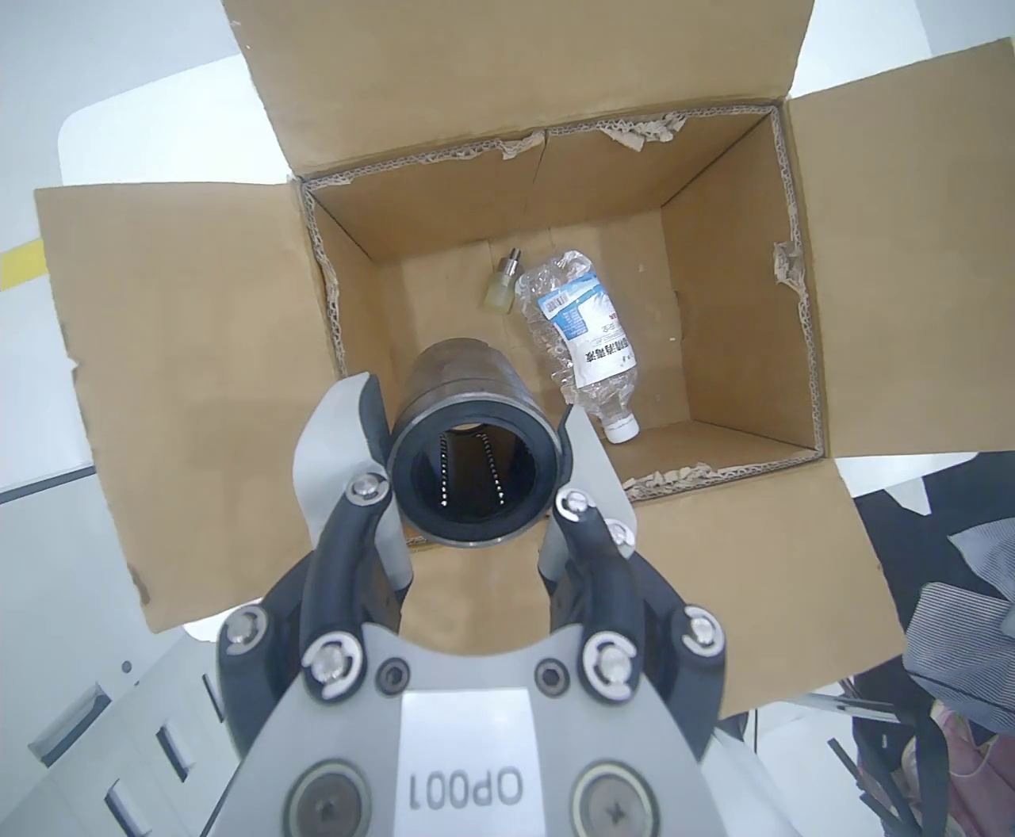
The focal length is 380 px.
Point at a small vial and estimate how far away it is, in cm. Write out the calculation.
Pixel: (500, 291)
Endpoints: (495, 310), (514, 248)
Span in pixels = sqrt((514 - 495)**2 + (310 - 248)**2) = 65 px
Actual span ~ 6.3 cm
Distance from the camera = focal length * actual span / span in pixels = 380 * 6.3 / 65 = 36.8 cm
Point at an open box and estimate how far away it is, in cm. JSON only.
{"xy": [737, 319], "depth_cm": 29.8}
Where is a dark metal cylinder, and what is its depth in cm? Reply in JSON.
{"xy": [458, 371], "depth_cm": 11.3}
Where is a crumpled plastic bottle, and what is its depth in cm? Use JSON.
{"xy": [584, 333], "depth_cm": 32.3}
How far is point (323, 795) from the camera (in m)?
0.049
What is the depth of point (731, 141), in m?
0.254
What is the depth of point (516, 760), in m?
0.052
